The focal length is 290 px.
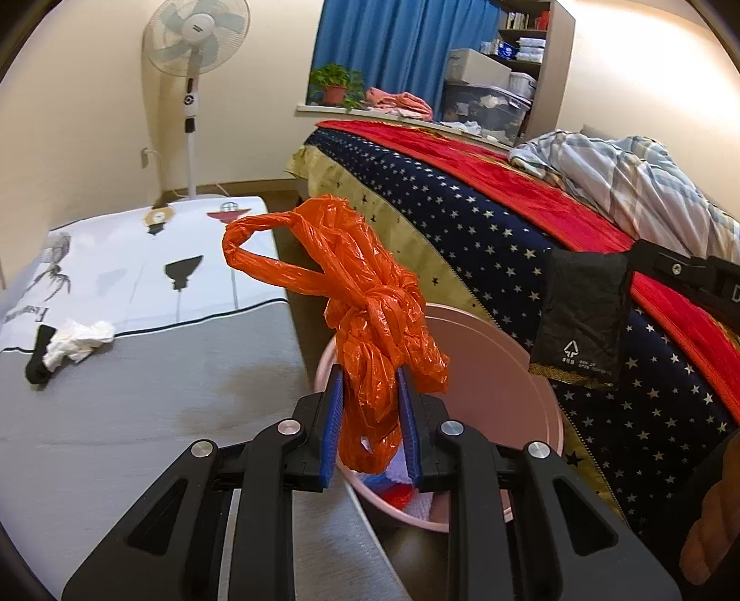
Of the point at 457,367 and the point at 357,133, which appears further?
the point at 357,133

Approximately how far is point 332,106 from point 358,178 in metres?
1.245

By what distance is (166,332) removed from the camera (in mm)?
230

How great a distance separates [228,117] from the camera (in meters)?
1.097

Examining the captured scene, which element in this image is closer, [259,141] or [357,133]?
[357,133]

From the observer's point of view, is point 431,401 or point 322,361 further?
point 322,361

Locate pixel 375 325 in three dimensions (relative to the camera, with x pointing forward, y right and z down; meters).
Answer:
(0.123, 0.002, 0.011)

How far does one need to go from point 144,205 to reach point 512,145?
2592 millimetres

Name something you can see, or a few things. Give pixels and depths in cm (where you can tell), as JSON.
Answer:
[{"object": "pedestal fan", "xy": [196, 28]}, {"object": "crumpled white tissue", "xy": [78, 339]}, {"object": "bundled plaid quilt", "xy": [629, 173]}, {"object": "pink wastebasket", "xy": [489, 370], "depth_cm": 33.1}, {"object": "grey table", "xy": [137, 394], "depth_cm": 17.3}, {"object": "flat black packet", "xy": [582, 318], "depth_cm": 14.4}]

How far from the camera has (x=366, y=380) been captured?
0.112 meters

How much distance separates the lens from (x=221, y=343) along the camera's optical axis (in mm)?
234

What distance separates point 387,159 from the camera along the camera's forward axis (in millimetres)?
517

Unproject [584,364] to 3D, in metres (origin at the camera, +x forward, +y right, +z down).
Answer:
(0.140, 0.133, 0.040)

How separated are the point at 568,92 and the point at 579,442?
9.829ft

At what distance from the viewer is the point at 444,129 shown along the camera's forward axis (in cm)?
161.7

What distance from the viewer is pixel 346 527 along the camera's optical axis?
0.134m

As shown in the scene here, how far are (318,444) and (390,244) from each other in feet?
1.474

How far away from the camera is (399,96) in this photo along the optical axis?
1439 mm
